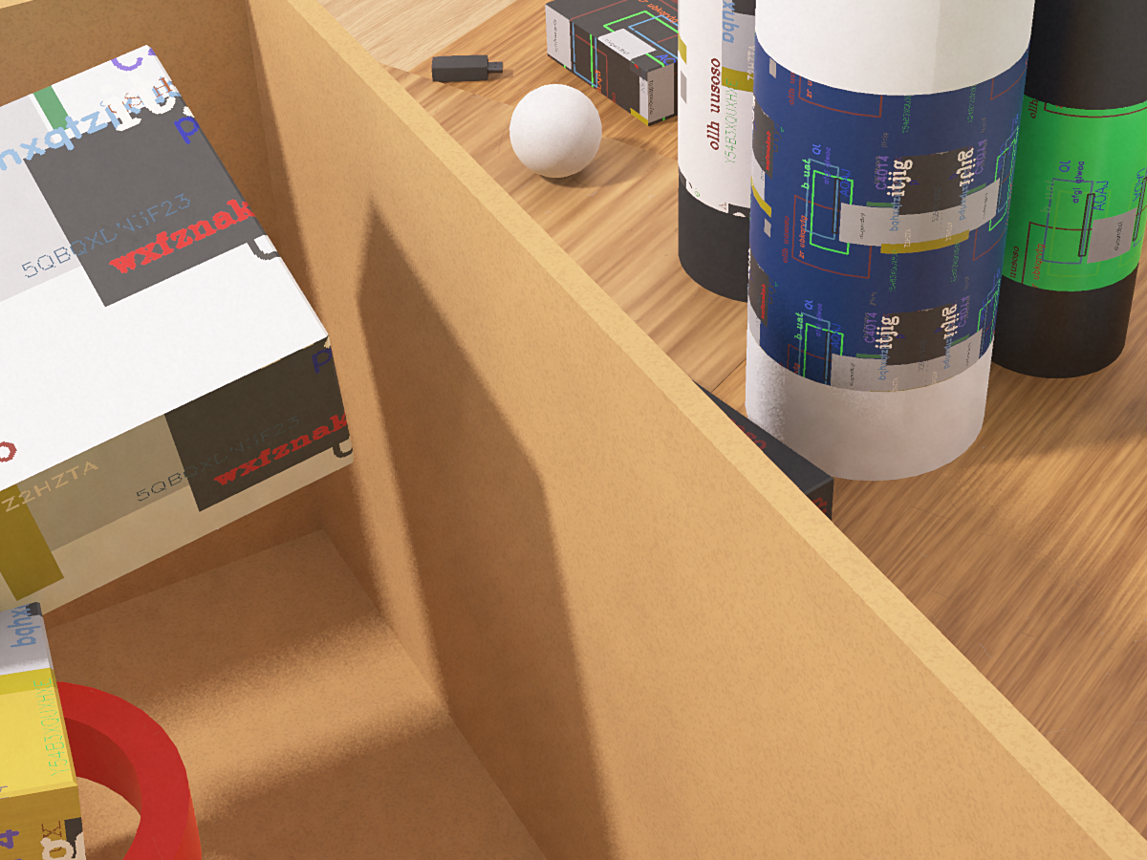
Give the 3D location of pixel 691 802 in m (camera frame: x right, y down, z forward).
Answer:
(0.027, 0.085, 0.462)

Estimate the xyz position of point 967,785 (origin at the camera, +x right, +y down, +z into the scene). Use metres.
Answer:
(0.067, 0.060, 0.341)

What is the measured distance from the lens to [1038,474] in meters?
0.716

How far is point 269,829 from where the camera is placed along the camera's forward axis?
59.6 centimetres

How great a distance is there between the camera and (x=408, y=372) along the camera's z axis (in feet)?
1.804

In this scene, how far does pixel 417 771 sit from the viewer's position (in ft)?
2.009

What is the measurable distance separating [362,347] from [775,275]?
0.168 metres

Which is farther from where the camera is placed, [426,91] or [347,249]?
[426,91]

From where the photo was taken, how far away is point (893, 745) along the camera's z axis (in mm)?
361

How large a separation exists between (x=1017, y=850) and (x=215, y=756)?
1.121ft

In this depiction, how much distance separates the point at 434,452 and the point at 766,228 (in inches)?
7.08

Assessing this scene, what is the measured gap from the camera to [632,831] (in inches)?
19.97

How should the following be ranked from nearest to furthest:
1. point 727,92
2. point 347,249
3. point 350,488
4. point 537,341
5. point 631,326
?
point 631,326 < point 537,341 < point 347,249 < point 350,488 < point 727,92

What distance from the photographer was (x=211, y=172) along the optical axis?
472 mm

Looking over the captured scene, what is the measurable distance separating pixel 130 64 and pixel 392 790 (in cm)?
23.6

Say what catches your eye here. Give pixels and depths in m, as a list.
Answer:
- ball [555,131]: 0.852 m

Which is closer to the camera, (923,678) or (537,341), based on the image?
(923,678)

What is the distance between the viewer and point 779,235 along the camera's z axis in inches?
26.52
